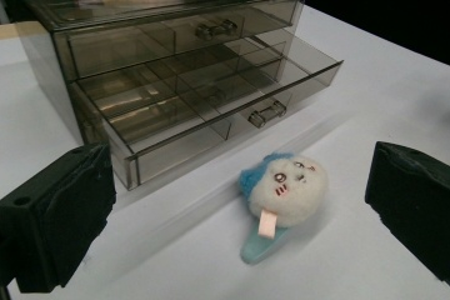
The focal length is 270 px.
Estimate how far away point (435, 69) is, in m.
0.435
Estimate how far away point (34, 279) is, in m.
0.061
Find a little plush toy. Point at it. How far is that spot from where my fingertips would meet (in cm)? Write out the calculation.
Where the fingertips would meet: pixel (245, 168), depth: about 11.4 cm
Little plush toy: pixel (284, 184), depth: about 18.2 cm
Ahead = object depth - fingertip depth = 18.2 - 11.4 = 6.8 cm
Right of the fingertips: about 3.2 cm
Down from the fingertips: about 1.5 cm
Total distance = sqrt(ahead^2 + right^2 + down^2) = sqrt(6.8^2 + 3.2^2 + 1.5^2) = 7.7 cm
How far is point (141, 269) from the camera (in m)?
0.163
